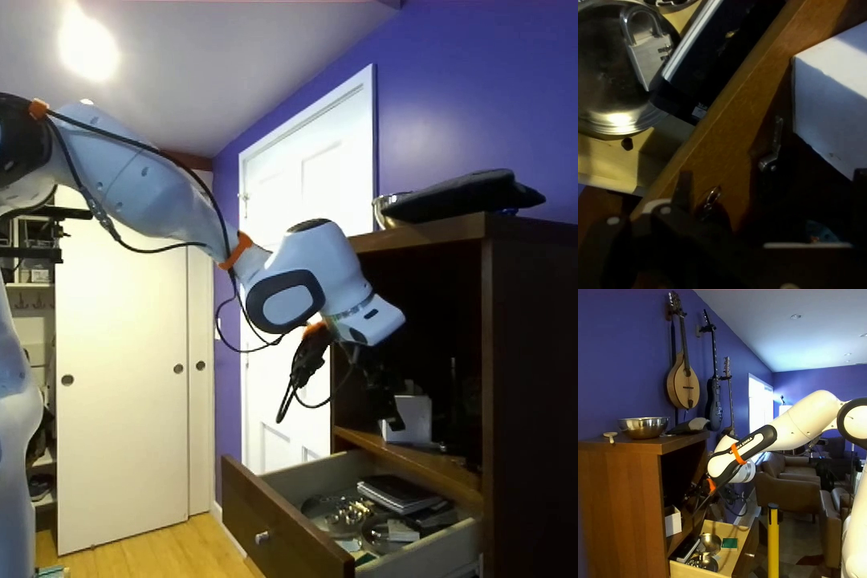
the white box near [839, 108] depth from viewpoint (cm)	20.6
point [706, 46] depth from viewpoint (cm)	28.1
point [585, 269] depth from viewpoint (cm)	8.4
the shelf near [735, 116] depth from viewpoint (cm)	24.0
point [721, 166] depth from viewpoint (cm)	26.5
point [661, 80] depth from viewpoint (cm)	28.8
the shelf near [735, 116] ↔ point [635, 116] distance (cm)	13.6
